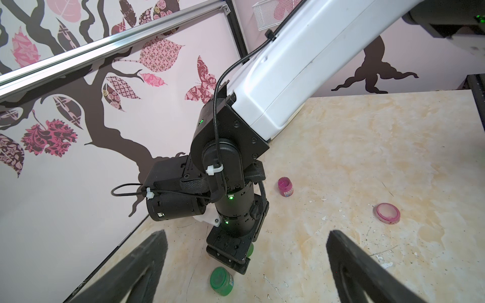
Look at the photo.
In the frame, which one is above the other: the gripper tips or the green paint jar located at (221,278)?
The gripper tips.
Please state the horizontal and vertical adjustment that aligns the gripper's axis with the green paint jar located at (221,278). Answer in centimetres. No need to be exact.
4 centimetres to the left, 24 centimetres down.
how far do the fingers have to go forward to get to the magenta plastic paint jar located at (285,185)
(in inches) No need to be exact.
10 inches.
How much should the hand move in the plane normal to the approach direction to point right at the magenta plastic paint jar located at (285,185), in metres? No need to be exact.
0.10 metres to the right, 0.18 metres down.
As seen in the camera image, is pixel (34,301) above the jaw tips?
No.
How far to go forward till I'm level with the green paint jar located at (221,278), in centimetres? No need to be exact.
10 centimetres.
